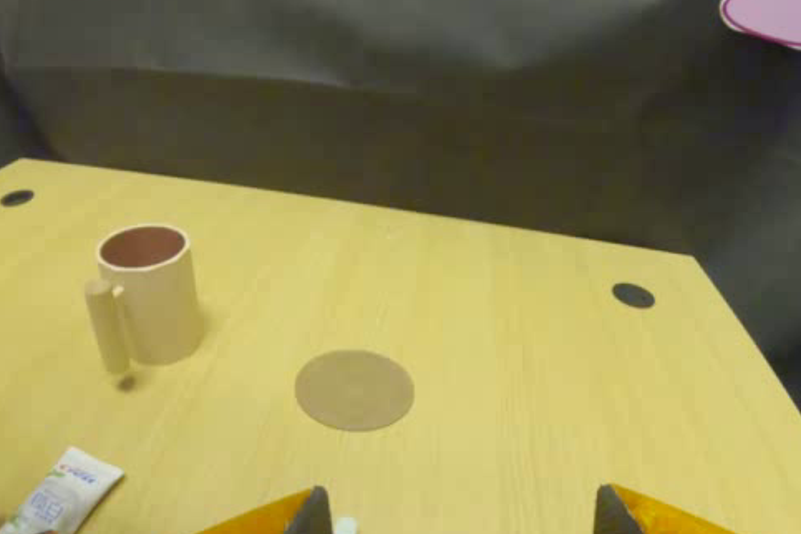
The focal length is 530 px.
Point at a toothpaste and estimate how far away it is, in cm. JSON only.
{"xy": [60, 495], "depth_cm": 23.2}
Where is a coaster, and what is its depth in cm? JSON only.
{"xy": [354, 388], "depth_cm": 39.6}
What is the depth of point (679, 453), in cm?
37.7
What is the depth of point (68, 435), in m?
0.28
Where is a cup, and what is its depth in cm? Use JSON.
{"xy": [146, 292], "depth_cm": 33.4}
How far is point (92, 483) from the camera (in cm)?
25.1
